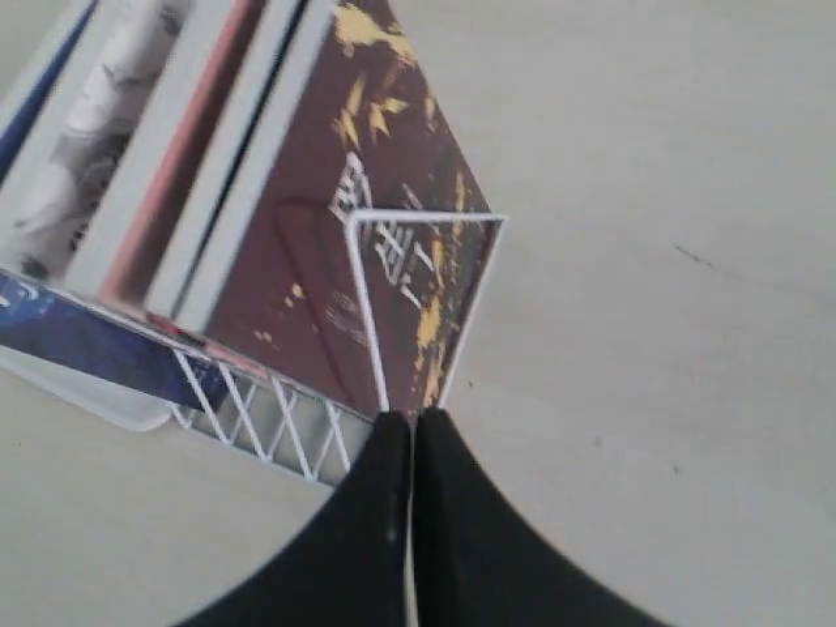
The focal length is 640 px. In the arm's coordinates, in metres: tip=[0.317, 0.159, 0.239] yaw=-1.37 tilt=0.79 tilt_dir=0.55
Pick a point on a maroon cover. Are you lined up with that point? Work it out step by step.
Maroon cover: pixel (353, 170)
Going straight down, the gripper lands at: (556, 511)
Offset right in the picture ≈ -0.051 m
Offset up in the picture ≈ 0.115 m
Picture right, in the arm's axes = (cos(yaw), sin(yaw)) = (cos(-1.37), sin(-1.37)) = (0.199, -0.980)
Picture up, in the arm's axes = (-sin(yaw), cos(yaw)) = (0.980, 0.199)
Move = offset right × picture right + offset up × picture up = -0.051 × (0.199, -0.980) + 0.115 × (0.980, 0.199) = (0.103, 0.073) m
Goal = tip + move = (0.317, 0.159) + (0.103, 0.073) = (0.420, 0.232) m
Distance to move = √(0.103² + 0.073²) = 0.126 m
Lined up (within 0.02 m)? 0.126 ≥ 0.02, so no
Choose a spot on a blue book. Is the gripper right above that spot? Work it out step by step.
Blue book: pixel (77, 337)
Going straight down, the gripper lands at: (556, 511)
Offset right in the picture ≈ -0.182 m
Offset up in the picture ≈ 0.064 m
Picture right, in the arm's axes = (cos(yaw), sin(yaw)) = (cos(-1.37), sin(-1.37)) = (0.199, -0.980)
Picture up, in the arm's axes = (-sin(yaw), cos(yaw)) = (0.980, 0.199)
Move = offset right × picture right + offset up × picture up = -0.182 × (0.199, -0.980) + 0.064 × (0.980, 0.199) = (0.027, 0.191) m
Goal = tip + move = (0.317, 0.159) + (0.027, 0.191) = (0.344, 0.350) m
Distance to move = √(0.027² + 0.191²) = 0.193 m
Lined up (within 0.02 m)? 0.193 ≥ 0.02, so no
